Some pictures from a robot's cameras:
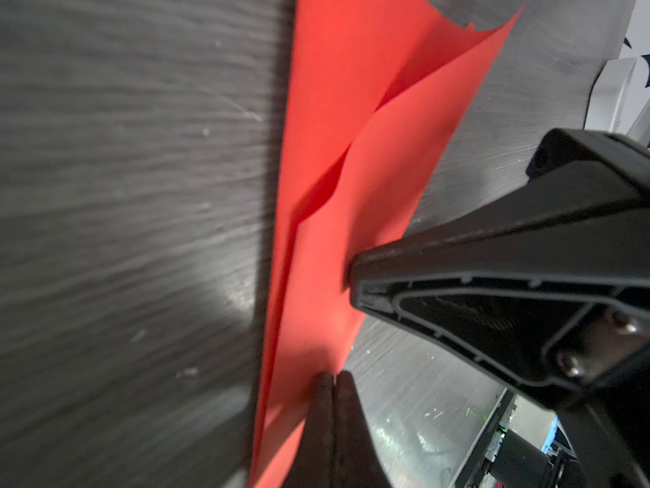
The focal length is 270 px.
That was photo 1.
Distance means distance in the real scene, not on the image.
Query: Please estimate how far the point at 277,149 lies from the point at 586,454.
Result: About 118 mm.
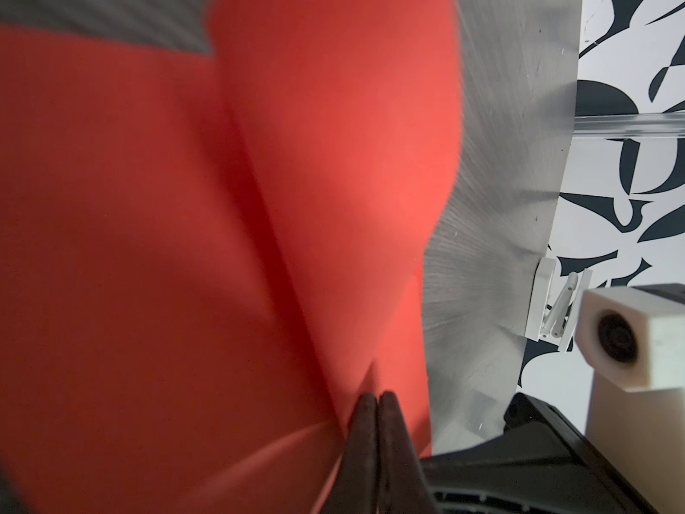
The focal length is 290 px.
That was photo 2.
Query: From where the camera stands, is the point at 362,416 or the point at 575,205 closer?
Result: The point at 362,416.
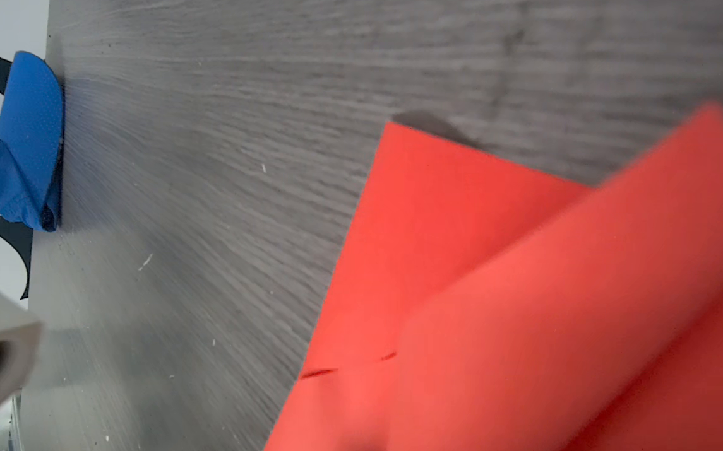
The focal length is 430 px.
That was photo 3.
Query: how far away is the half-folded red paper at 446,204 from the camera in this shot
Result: About 82 mm.
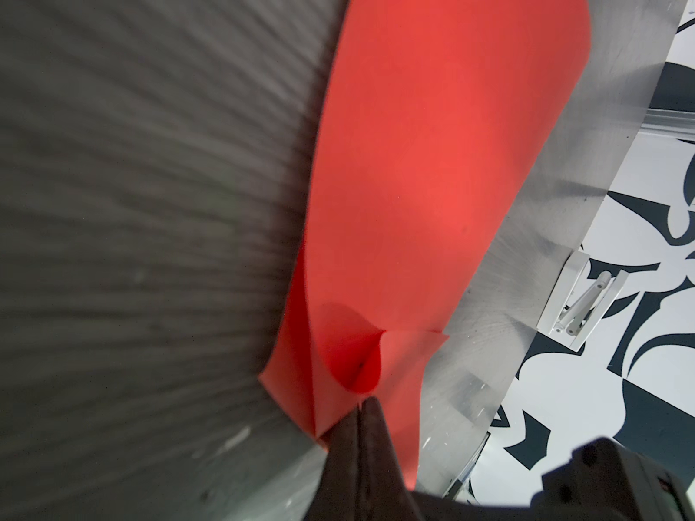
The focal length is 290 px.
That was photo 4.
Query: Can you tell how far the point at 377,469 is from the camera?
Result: About 66 mm.
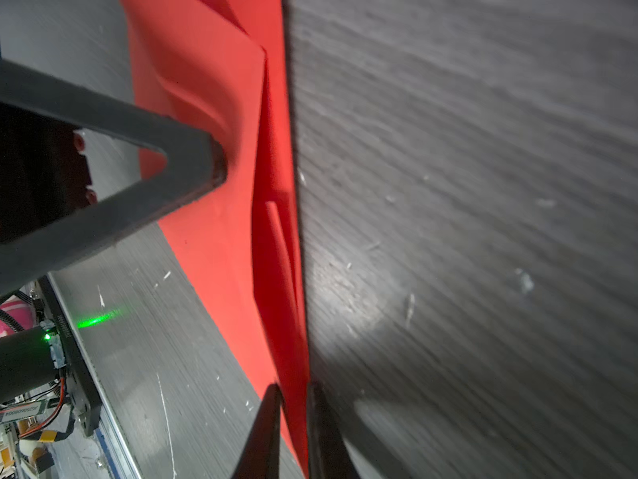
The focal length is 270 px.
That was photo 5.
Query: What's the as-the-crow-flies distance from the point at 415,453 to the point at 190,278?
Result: About 110 mm.
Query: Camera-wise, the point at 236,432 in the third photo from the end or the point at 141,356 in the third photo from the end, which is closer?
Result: The point at 236,432 in the third photo from the end.
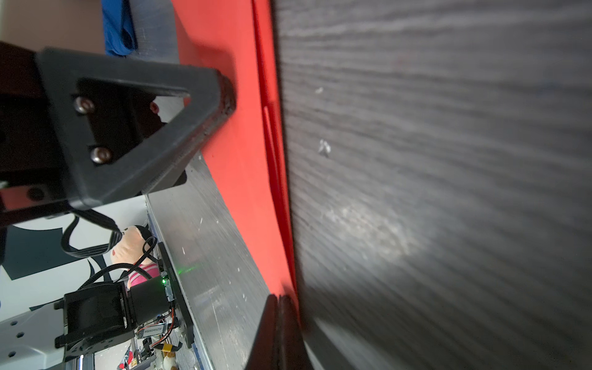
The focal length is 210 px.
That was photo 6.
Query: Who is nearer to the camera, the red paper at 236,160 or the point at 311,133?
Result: The point at 311,133.
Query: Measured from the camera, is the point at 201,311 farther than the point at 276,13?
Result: Yes.
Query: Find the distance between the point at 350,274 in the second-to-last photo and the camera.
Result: About 80 mm.
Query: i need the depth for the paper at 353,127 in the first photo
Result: About 68 mm.
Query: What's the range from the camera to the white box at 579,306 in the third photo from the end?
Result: About 487 mm.
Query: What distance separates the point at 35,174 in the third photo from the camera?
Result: About 378 mm.
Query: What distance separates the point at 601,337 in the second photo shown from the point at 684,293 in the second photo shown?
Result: About 35 mm.
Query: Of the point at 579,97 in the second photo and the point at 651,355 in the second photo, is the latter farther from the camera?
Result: No.
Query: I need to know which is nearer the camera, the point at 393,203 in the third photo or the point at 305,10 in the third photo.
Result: The point at 393,203 in the third photo.
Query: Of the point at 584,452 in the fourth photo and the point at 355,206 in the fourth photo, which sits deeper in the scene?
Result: The point at 584,452 in the fourth photo.
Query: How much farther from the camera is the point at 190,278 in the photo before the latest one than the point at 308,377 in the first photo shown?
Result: 36 mm.
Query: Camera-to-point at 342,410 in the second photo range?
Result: About 89 mm.
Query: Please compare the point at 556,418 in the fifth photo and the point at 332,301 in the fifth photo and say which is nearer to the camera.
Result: The point at 556,418 in the fifth photo.
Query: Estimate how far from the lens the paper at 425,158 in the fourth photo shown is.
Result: About 70 mm.
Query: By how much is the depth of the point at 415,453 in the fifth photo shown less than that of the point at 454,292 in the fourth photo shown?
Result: 45 mm.
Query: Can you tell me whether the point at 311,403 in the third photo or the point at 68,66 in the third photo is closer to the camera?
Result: The point at 311,403 in the third photo.
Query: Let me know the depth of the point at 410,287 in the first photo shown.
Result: About 80 mm.
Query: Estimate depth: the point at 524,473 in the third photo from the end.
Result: About 641 mm.
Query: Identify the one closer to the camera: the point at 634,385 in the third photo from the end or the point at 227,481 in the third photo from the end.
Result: The point at 227,481 in the third photo from the end.
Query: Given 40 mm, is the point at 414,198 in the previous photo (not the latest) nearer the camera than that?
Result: No.
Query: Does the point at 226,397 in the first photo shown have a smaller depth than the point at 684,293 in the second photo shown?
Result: Yes.
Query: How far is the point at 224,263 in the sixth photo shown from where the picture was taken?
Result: About 157 mm.
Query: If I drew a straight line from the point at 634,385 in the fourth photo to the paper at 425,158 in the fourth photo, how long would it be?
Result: About 766 mm.
